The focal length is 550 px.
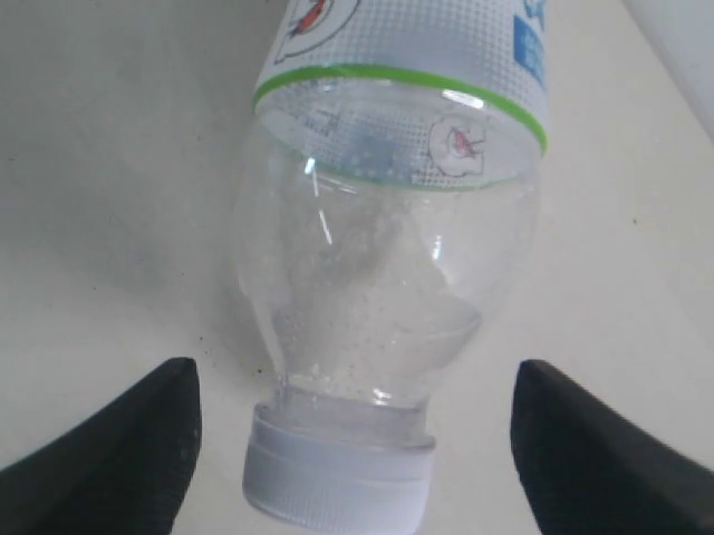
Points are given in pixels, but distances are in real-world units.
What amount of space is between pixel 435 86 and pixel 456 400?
0.338 ft

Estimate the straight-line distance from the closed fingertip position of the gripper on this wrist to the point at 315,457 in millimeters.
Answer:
19

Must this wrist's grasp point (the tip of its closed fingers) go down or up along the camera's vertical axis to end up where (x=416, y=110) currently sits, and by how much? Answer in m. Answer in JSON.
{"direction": "up", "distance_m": 0.058}

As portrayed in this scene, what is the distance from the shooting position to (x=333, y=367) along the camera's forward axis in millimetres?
116

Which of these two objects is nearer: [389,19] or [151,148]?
[389,19]

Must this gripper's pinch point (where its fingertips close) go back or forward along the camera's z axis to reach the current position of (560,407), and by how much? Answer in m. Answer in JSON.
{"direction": "back", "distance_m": 0.024}

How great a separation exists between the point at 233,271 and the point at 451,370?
72mm

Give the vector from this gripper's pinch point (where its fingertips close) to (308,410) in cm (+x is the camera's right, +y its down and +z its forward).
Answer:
(-0.9, 0.1, -1.1)

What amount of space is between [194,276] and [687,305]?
0.167 meters

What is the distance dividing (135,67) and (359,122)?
8.5 centimetres

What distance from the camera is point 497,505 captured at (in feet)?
0.552

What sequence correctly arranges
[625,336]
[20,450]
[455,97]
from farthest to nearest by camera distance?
[625,336] > [20,450] > [455,97]

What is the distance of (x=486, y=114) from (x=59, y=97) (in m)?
0.116

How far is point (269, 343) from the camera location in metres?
0.151

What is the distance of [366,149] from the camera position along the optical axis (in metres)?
0.108

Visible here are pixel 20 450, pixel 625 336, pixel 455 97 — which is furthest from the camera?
pixel 625 336

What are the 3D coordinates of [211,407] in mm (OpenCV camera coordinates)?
(-39, 44, 151)

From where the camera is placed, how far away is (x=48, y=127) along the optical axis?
0.150 meters

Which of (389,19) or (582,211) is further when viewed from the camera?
(582,211)

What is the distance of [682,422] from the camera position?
18.8cm

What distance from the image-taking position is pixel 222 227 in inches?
6.21

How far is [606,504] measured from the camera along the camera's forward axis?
81 millimetres

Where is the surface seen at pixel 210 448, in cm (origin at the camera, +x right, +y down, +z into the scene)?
(-3.9, 5.5, 15.0)

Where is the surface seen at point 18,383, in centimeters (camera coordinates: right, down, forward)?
(-8.5, 3.5, 14.0)

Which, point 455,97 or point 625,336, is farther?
point 625,336

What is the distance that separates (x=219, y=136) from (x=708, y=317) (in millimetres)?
178

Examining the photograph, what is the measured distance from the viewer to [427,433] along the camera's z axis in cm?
16.5
